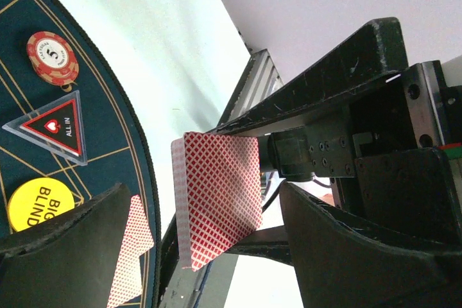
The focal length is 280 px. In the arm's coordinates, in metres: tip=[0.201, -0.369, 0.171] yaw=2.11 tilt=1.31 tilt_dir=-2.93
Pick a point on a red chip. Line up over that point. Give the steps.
Red chip: at (53, 58)
Spot straight below the gripper: (202, 187)
Offset right in the picture ≈ -0.034 m
Offset up in the picture ≈ 0.128 m
Picture right, in the arm's axes = (cos(yaw), sin(yaw)) = (cos(2.11), sin(2.11)) = (-0.513, 0.858)
Picture up, in the arm's axes = (-sin(yaw), cos(yaw)) = (-0.858, -0.513)
Move = offset right × picture right + offset up × picture up = -0.034 × (-0.513, 0.858) + 0.128 × (-0.858, -0.513) = (-0.092, -0.095) m
New position = tip + move = (0.201, -0.369) + (-0.092, -0.095) = (0.109, -0.464) m
Distance to move = √((-0.092)² + (-0.095)²) = 0.132 m
Already lined up (within 0.02 m)? 0.132 ≥ 0.02, so no
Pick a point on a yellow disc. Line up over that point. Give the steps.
Yellow disc: at (38, 203)
Spot straight below the gripper: (202, 187)
Offset right in the picture ≈ -0.025 m
Offset up in the picture ≈ 0.000 m
Picture right, in the arm's axes = (cos(yaw), sin(yaw)) = (cos(2.11), sin(2.11)) = (-0.513, 0.858)
Picture up, in the arm's axes = (-sin(yaw), cos(yaw)) = (-0.858, -0.513)
Move = offset right × picture right + offset up × picture up = -0.025 × (-0.513, 0.858) + 0.000 × (-0.858, -0.513) = (0.013, -0.021) m
New position = tip + move = (0.201, -0.369) + (0.013, -0.021) = (0.214, -0.390) m
Distance to move = √(0.013² + (-0.021)²) = 0.025 m
Already lined up (within 0.02 m)? 0.025 ≥ 0.02, so no
